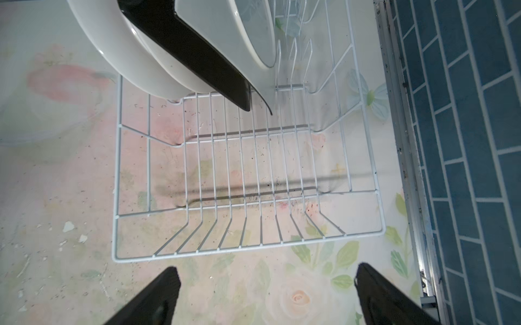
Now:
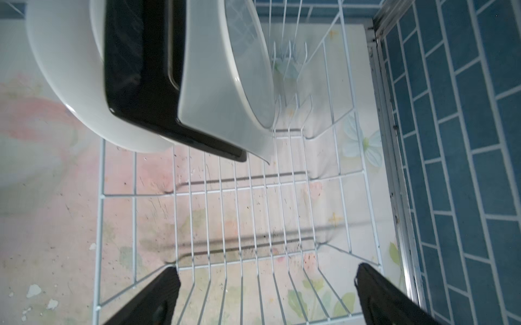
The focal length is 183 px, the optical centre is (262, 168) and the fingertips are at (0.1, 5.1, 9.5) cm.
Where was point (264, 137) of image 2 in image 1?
[265, 75]
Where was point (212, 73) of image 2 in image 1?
out of view
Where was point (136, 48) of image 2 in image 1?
out of view
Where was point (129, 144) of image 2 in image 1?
[142, 84]
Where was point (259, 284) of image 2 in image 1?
[262, 227]
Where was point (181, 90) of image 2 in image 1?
out of view
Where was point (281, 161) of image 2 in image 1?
[284, 115]
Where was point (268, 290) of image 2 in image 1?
[271, 234]
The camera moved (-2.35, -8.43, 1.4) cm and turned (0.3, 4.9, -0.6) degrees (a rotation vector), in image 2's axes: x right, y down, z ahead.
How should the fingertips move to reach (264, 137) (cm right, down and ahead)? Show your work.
In image 1: (265, 75)
Lens distortion: small
Corrected for the turn = (265, 75) rotated by (-0.3, -4.9, 0.6) degrees = (250, 76)
Parallax in y = 76 - 137 = -61 px
Pixels from centre = 76 - 168 = -92 px
Depth = (focal length × move down - pixels from centre × move ahead) / parallax = (183 × (-8.43) - (-92) × 1.4) / (-61) = (-1542.69 - (-128.8)) / (-61) = -1413.89 / (-61) = 23.2 cm
Right of the camera ≈ 0.2 cm
Down from the camera ≈ -3.6 cm
From the fingertips = (right, down, depth) - fingertips = (0.2, -3.6, 23.2) - (0.1, 5.1, 9.5) = (0.1, -8.7, 13.7) cm
Would the fingertips close on that exact spot? no
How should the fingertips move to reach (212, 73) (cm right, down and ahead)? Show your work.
In image 1: out of view, so can't triangulate
Estimated depth ≈ 14.1 cm
Right of the camera ≈ -3.9 cm
Down from the camera ≈ -6.8 cm
From the fingertips = (right, down, depth) - fingertips = (-3.9, -6.8, 14.1) - (0.1, 5.1, 9.5) = (-4.0, -11.9, 4.6) cm
Would the fingertips close on that exact spot? no
